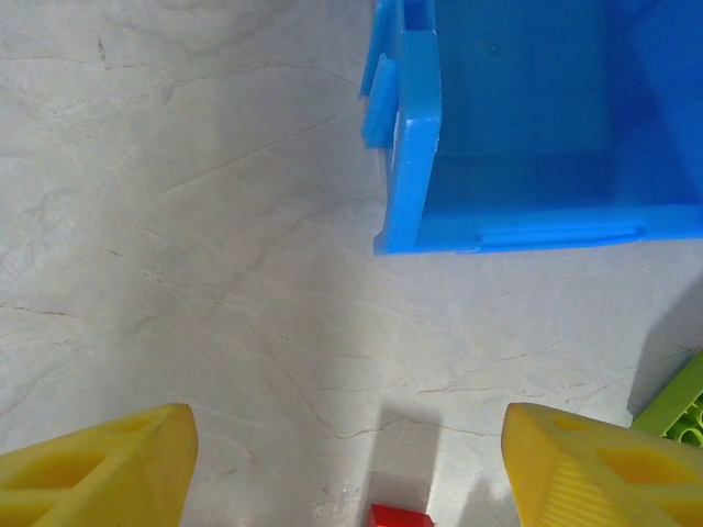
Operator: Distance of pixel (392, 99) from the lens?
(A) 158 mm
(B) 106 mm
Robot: (A) 158 mm
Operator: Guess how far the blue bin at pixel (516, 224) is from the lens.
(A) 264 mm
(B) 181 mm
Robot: (B) 181 mm
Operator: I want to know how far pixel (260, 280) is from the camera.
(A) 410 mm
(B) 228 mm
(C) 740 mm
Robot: (B) 228 mm
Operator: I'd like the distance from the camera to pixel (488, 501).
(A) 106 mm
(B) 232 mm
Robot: (B) 232 mm
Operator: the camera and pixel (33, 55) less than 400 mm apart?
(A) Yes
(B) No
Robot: (A) Yes
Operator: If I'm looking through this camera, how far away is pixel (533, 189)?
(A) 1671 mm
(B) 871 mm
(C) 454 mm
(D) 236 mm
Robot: (D) 236 mm
